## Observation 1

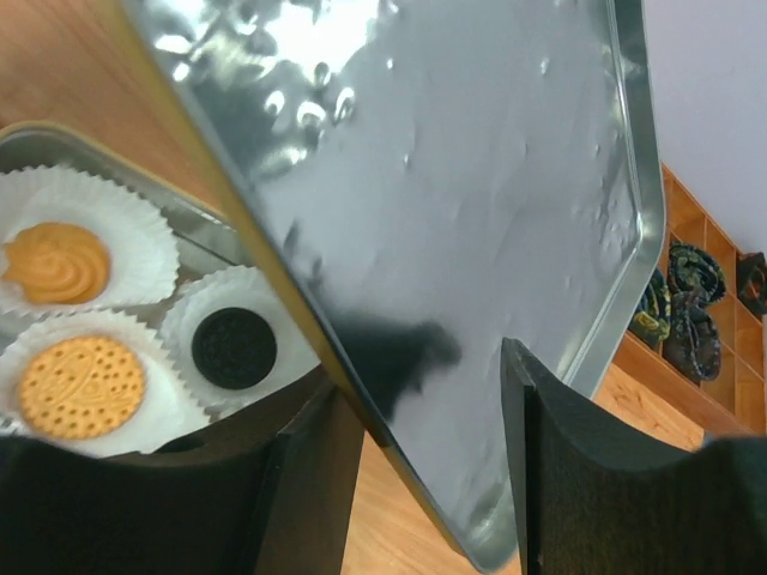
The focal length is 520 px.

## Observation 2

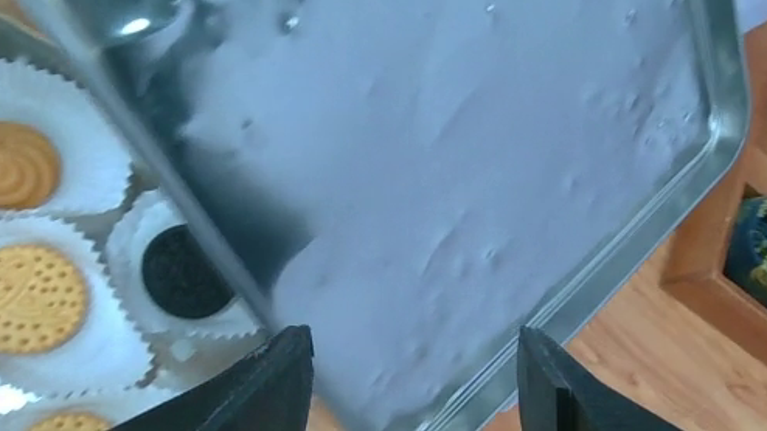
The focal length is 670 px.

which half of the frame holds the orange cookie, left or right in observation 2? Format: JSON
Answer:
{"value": "left"}
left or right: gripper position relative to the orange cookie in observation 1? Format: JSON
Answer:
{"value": "right"}
